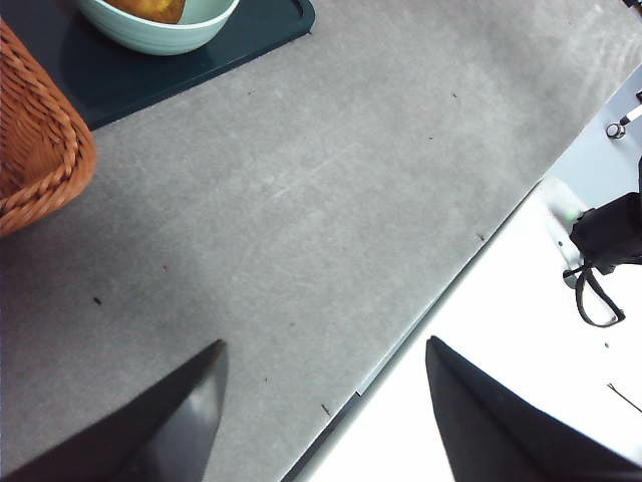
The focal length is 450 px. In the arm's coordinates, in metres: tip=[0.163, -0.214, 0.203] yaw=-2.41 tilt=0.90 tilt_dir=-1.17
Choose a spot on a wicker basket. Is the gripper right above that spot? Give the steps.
Wicker basket: pixel (47, 150)
Where the gripper would land: (216, 421)
Offset right in the picture ≈ -0.112 m
Offset up in the picture ≈ 0.124 m
Picture right, in the arm's axes = (cos(yaw), sin(yaw)) = (cos(-2.41), sin(-2.41)) = (-0.744, -0.668)
Picture up, in the arm's axes = (-sin(yaw), cos(yaw)) = (0.668, -0.744)
Move = offset right · picture right + offset up · picture up = -0.112 · (-0.744, -0.668) + 0.124 · (0.668, -0.744) = (0.166, -0.017) m
New position = tip + move = (0.163, -0.214) + (0.166, -0.017) = (0.329, -0.231) m
Length of the move = √(0.166² + (-0.017)²) = 0.167 m
Lined up (within 0.02 m)? 0.167 ≥ 0.02, so no
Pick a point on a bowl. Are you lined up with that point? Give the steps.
Bowl: pixel (116, 20)
Where the gripper would land: (216, 421)
Offset right in the picture ≈ -0.099 m
Offset up in the picture ≈ 0.227 m
Picture right, in the arm's axes = (cos(yaw), sin(yaw)) = (cos(-2.41), sin(-2.41)) = (-0.744, -0.668)
Picture up, in the arm's axes = (-sin(yaw), cos(yaw)) = (0.668, -0.744)
Move = offset right · picture right + offset up · picture up = -0.099 · (-0.744, -0.668) + 0.227 · (0.668, -0.744) = (0.225, -0.103) m
New position = tip + move = (0.163, -0.214) + (0.225, -0.103) = (0.388, -0.317) m
Length of the move = √(0.225² + (-0.103)²) = 0.247 m
Lined up (within 0.02 m)? 0.247 ≥ 0.02, so no
